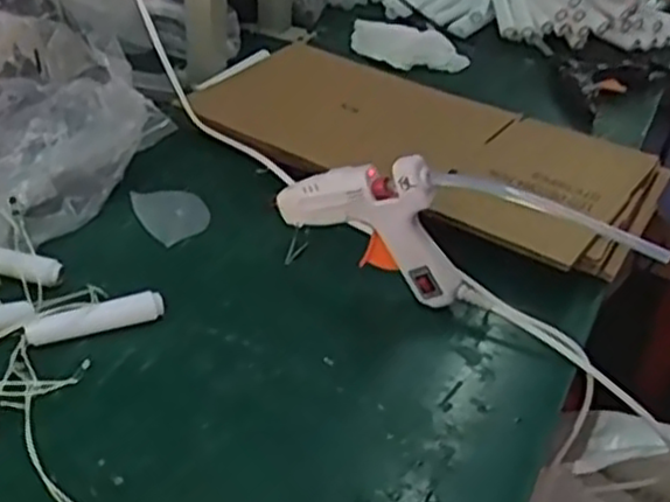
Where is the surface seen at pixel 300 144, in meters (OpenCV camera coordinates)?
(-0.034, -0.106, 0.841)

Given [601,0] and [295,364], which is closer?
[295,364]

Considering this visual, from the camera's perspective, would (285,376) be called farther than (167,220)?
No

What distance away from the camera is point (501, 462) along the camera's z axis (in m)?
0.497

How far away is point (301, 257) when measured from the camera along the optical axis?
649 millimetres

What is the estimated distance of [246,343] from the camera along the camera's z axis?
56.5 cm

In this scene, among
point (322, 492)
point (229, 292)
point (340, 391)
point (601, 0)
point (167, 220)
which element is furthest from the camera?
point (601, 0)

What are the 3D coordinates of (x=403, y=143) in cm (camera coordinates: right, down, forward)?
(6.5, -10.2, 80.2)

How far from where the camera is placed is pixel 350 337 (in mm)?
570

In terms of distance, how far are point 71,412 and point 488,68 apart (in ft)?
2.479

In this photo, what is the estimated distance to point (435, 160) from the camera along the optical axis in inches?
30.98

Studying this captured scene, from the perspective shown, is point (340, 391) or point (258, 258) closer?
point (340, 391)

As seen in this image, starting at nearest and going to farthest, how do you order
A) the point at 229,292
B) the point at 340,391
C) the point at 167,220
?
the point at 340,391 → the point at 229,292 → the point at 167,220

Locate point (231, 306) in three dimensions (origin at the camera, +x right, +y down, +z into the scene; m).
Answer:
(-0.074, 0.040, 0.599)

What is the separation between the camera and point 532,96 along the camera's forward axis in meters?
1.018

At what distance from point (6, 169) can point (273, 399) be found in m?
0.288

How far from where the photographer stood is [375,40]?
1007 millimetres

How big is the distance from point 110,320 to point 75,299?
0.101 feet

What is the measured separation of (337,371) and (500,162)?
29.2 cm

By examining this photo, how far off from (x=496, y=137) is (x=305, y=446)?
1.331ft

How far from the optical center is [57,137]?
2.217ft

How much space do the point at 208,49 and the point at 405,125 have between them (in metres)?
0.226

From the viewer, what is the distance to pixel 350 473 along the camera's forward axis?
479mm
